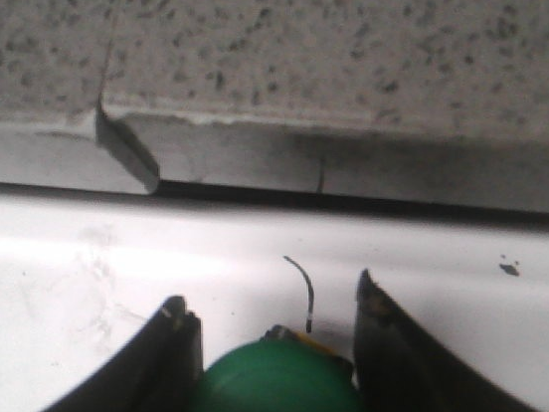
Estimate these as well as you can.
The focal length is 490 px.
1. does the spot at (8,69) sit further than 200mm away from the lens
No.
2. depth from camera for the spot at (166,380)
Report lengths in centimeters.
9.1cm.
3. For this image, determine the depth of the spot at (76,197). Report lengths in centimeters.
18.9cm.
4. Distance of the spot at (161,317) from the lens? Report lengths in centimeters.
9.9cm.
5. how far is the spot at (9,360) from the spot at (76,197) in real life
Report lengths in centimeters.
6.2cm.
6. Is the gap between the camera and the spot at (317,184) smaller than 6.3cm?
No.
